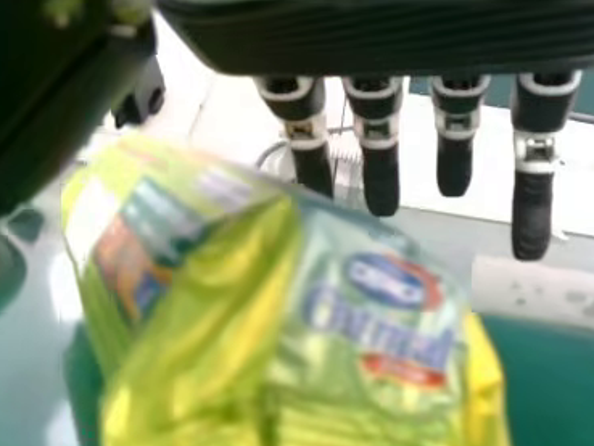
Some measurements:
Please report the distance between the lens and point (591, 184). [centimeters] A rough figure will do. Answer in a sentence. The depth is 46 cm.
Determine whether point (174, 74) is positioned farther from the camera than point (437, 213). Yes
distance from camera to point (422, 224) in centimeters? A rough figure will do. Answer in a sentence. It's roughly 42 cm from the lens.
In this picture, how far from the camera is point (557, 235) in centimeters? A rough figure will do. Answer in a sentence. It's roughly 41 cm from the lens.
